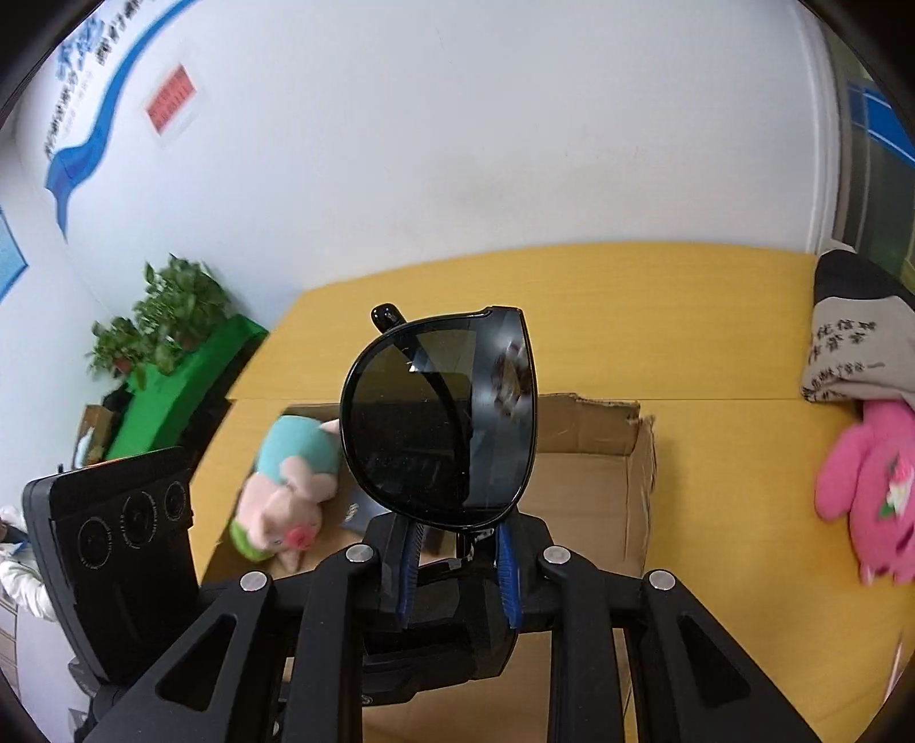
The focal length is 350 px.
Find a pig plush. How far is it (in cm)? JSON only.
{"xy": [286, 486], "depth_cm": 36.0}
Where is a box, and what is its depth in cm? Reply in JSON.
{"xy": [588, 458], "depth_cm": 35.7}
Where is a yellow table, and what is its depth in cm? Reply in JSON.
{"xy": [685, 320], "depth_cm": 43.6}
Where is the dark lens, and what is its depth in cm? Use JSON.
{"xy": [438, 412], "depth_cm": 10.8}
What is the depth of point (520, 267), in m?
0.651
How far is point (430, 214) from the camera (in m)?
0.664
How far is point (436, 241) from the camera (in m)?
0.716
